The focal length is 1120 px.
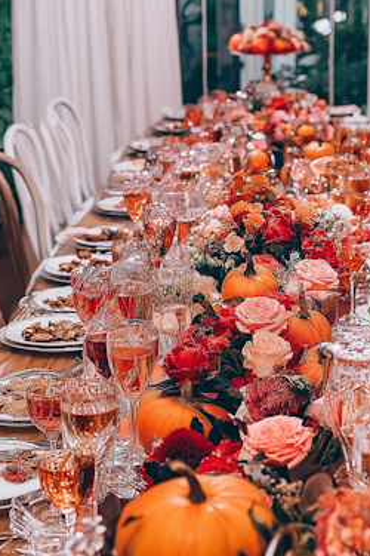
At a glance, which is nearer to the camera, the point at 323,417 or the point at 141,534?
the point at 141,534

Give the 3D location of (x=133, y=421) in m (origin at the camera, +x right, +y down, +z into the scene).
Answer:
(-0.08, 0.22, 1.72)

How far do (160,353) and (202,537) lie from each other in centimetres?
87

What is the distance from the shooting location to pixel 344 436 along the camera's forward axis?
134 cm

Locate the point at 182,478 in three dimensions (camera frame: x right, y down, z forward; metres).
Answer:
(0.00, 0.20, 1.13)

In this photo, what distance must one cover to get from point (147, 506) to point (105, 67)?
574 cm

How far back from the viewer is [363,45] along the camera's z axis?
702 centimetres

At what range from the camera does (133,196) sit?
121 inches

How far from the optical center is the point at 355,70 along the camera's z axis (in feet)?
23.3

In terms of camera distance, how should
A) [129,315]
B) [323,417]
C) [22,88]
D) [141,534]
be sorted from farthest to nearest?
1. [22,88]
2. [129,315]
3. [323,417]
4. [141,534]

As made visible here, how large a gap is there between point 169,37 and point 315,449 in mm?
5655

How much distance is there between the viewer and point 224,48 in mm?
7090

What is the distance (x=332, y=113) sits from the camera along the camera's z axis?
5.50 meters

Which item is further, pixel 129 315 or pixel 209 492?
pixel 129 315

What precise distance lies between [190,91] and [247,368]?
19.2ft

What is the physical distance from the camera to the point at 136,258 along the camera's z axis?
2332 millimetres

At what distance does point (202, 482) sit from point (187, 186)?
1964mm

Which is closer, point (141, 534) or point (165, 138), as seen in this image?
point (141, 534)

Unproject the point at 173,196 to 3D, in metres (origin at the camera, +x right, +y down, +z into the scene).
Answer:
(-0.03, -0.19, 2.70)

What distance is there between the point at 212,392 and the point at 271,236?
26.3 inches

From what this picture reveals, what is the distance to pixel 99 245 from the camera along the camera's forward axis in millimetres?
3183

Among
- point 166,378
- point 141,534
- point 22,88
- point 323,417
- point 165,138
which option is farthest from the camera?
point 22,88

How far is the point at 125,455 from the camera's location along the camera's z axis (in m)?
1.70
